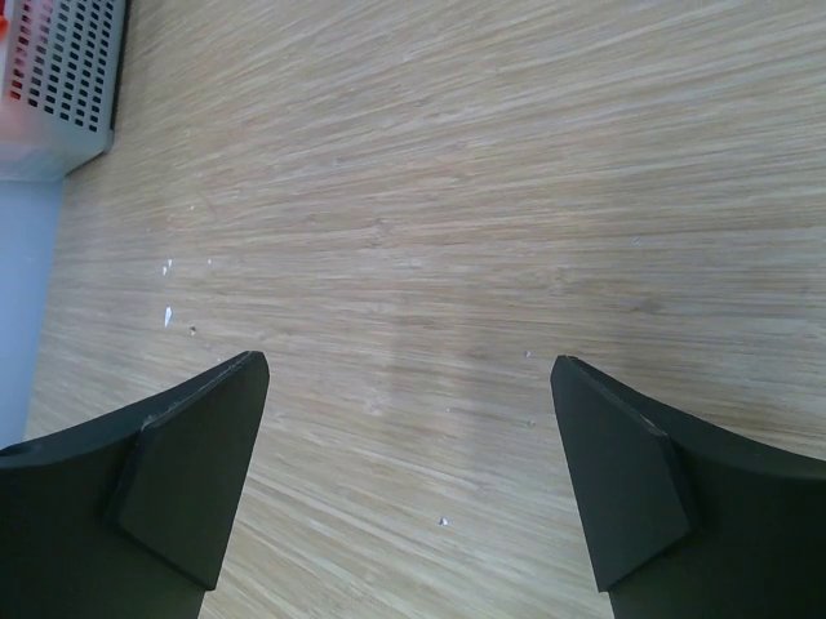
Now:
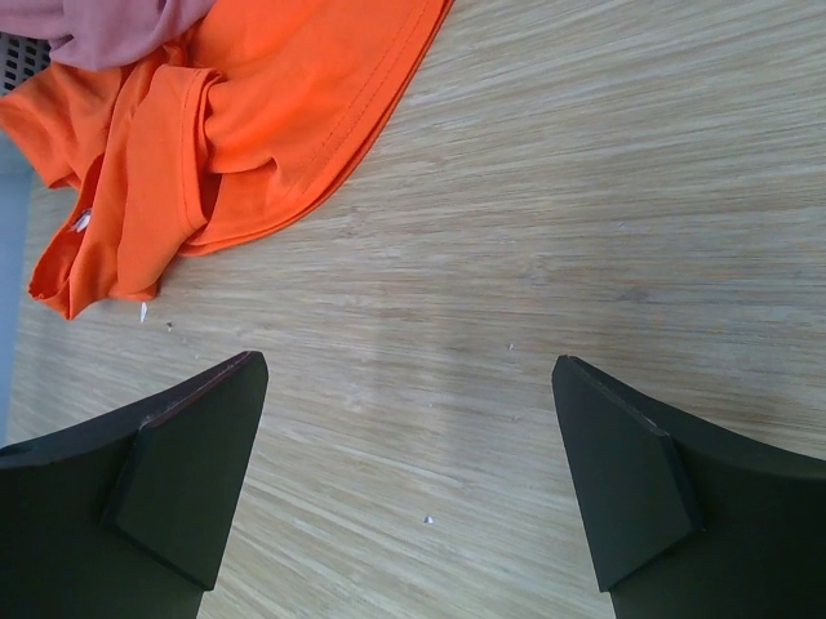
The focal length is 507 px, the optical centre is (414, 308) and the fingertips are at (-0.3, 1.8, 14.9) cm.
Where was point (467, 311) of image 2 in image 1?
[487, 320]
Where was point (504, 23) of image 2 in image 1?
[527, 50]
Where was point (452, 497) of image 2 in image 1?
[467, 499]
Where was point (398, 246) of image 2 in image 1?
[420, 257]
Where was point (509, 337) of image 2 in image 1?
[526, 345]
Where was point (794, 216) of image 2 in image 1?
[801, 234]
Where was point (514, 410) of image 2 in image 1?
[530, 416]
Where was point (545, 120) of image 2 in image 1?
[565, 140]
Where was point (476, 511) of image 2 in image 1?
[491, 513]
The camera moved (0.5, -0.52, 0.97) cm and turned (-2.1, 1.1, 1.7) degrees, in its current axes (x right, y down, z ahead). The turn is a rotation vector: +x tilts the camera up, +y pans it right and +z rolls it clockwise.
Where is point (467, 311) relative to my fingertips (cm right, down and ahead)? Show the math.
Same point in image 1: (487, 320)
Lens distortion: small
Corrected for the turn = (487, 320) rotated by (2.1, -1.1, -1.7) degrees = (477, 299)
Disparity in y = 299 - 311 = -12 px
Pixels from centre = 299 - 308 = -9 px
Depth = (focal length · move down - pixels from centre · move ahead) / disparity = (507 · (-0.52) - (-9) · 0.97) / (-12) = (-263.64 - (-8.73)) / (-12) = -254.91 / (-12) = 21.2 cm
Right of the camera = (x - centre x) · depth / focal length = (467 - 414) · 21.2 / 507 = 2.2 cm
Down from the camera = (y - centre y) · depth / focal length = (311 - 308) · 21.2 / 507 = 0.1 cm
Offset = (right, down, depth) - fingertips = (2.2, 0.1, 21.2) - (-0.3, 1.8, 14.9) = (2.5, -1.7, 6.3) cm
Is that point where the fingertips would close? no
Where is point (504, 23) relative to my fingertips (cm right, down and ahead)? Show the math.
Same point in image 1: (527, 50)
Lens distortion: small
Corrected for the turn = (527, 50) rotated by (2.1, -1.1, -1.7) degrees = (511, 24)
Disparity in x = 511 - 504 = 7 px, too small to triangulate
Estimated depth ≈ 20.8 cm
Right of the camera = (x - centre x) · depth / focal length = (504 - 414) · 20.8 / 507 = 3.7 cm
Down from the camera = (y - centre y) · depth / focal length = (23 - 308) · 20.8 / 507 = -11.7 cm
Offset = (right, down, depth) - fingertips = (3.7, -11.7, 20.8) - (-0.3, 1.8, 14.9) = (4.0, -13.5, 5.9) cm
Is that point where the fingertips would close? no
